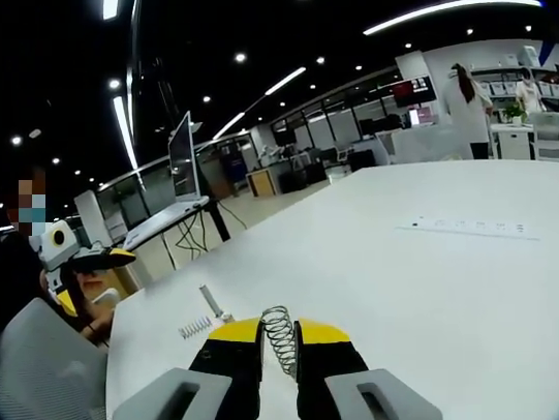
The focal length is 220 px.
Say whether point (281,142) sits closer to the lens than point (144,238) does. No.
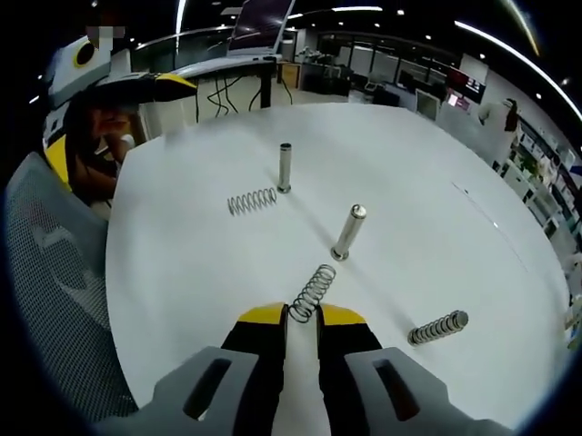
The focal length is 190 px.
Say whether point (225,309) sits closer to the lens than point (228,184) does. Yes.
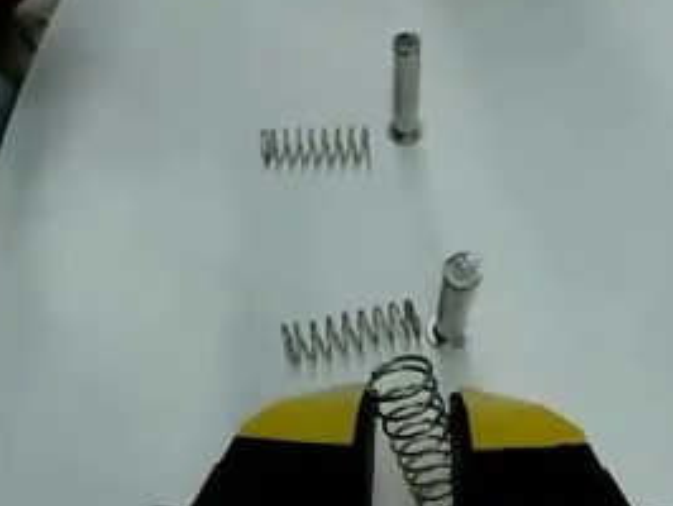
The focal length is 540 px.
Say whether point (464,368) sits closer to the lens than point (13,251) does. Yes.
